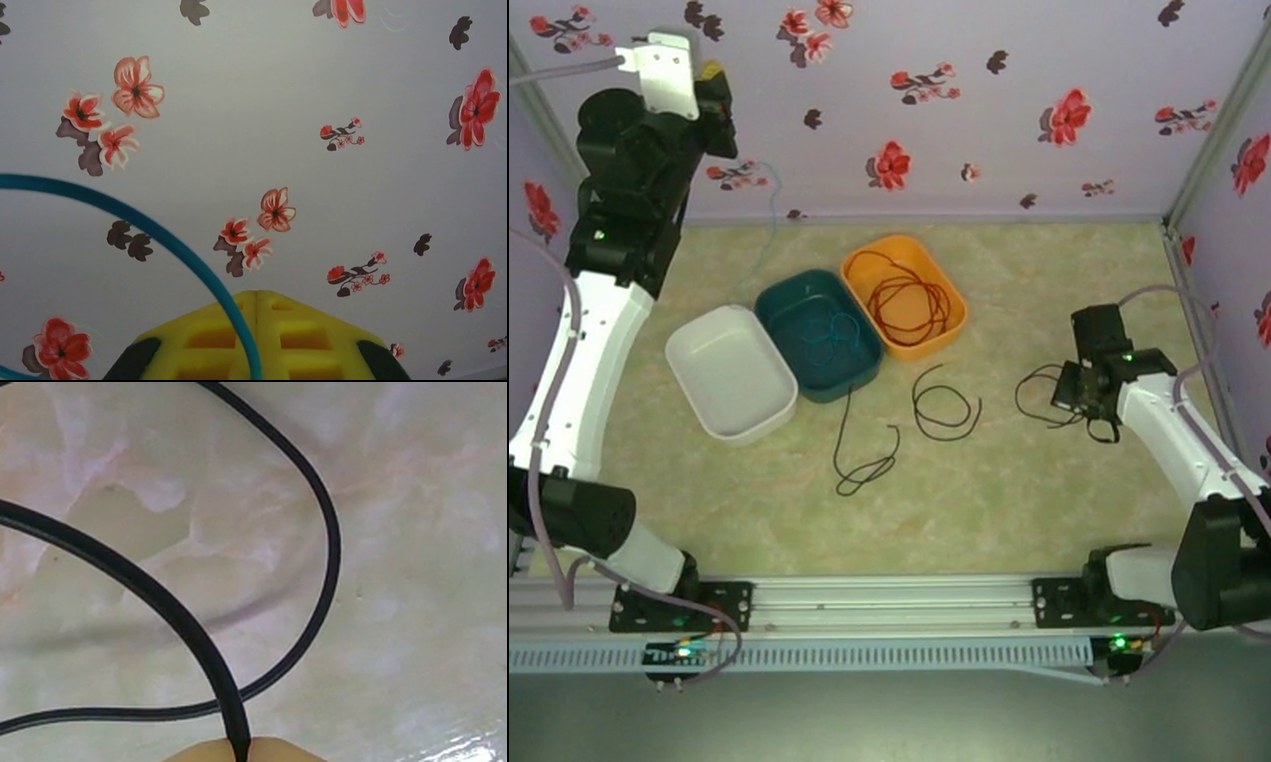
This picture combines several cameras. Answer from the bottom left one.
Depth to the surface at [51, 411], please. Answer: about 18.1cm
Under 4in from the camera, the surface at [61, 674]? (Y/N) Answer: N
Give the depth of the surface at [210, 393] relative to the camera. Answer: about 18.0cm
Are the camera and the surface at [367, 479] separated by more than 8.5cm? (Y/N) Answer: Y
